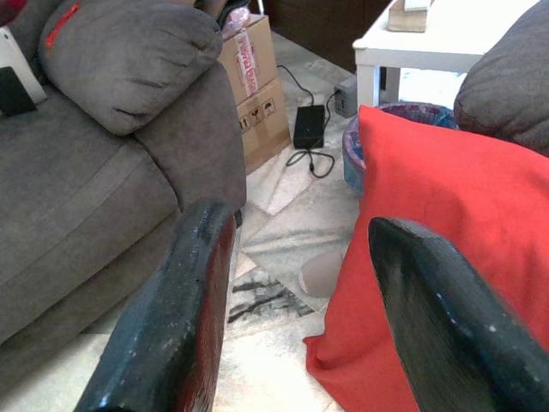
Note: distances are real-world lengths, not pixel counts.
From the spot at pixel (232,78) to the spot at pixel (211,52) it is 0.29m.
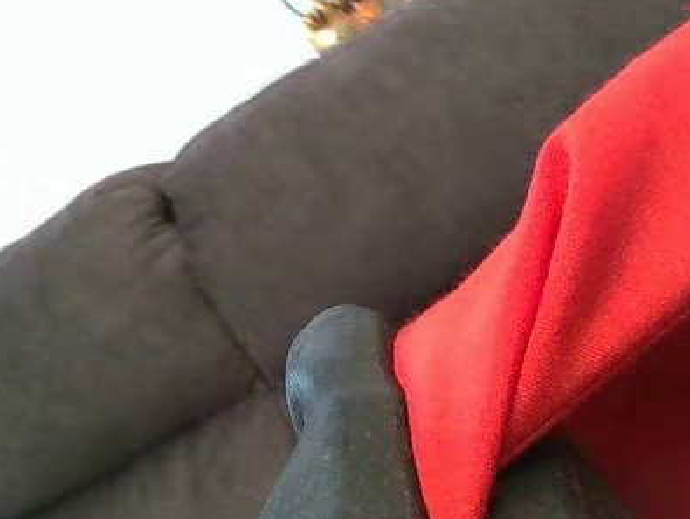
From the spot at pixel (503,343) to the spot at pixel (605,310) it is 0.01m.
